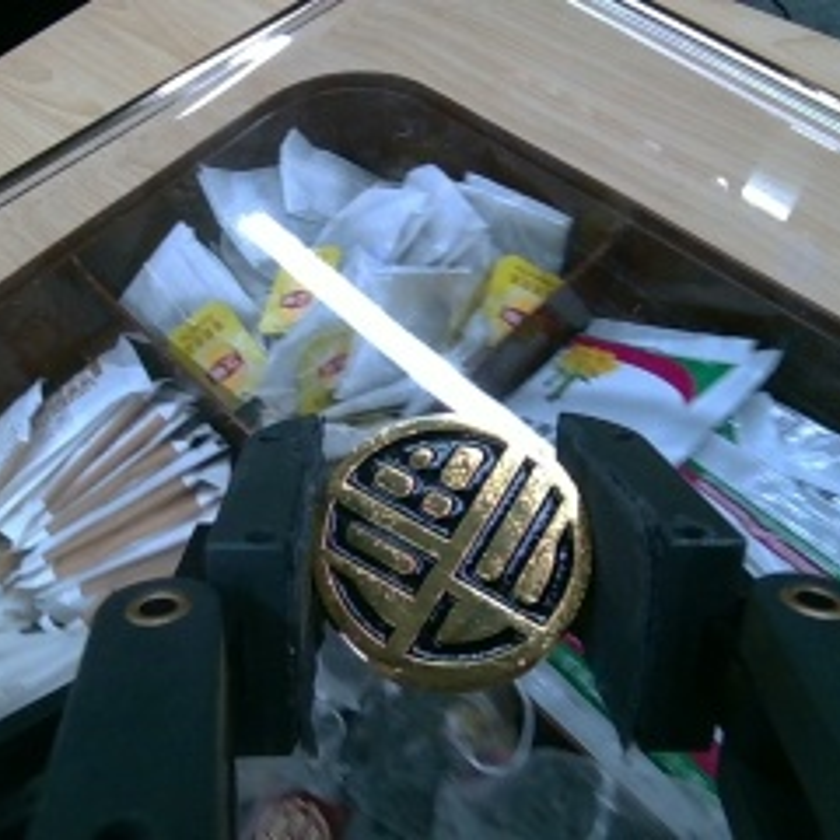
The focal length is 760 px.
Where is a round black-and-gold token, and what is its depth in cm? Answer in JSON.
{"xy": [453, 551], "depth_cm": 8.8}
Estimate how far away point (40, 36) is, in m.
0.419
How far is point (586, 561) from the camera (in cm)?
8.6
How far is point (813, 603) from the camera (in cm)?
6.9
